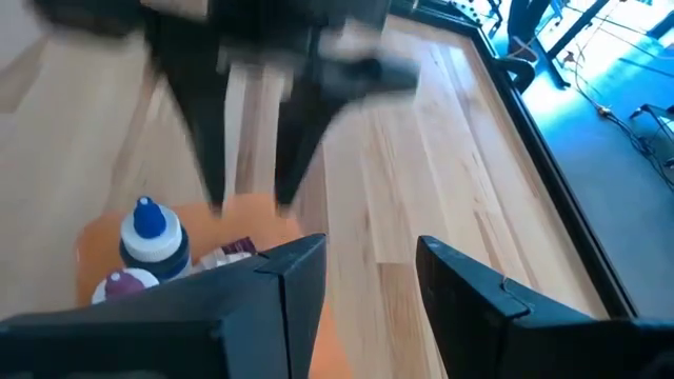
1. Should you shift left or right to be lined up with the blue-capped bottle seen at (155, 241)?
Left.
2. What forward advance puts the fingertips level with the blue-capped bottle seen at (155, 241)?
56 millimetres.
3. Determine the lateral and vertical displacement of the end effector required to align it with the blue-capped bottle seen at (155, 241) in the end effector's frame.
106 millimetres left, 30 millimetres down.
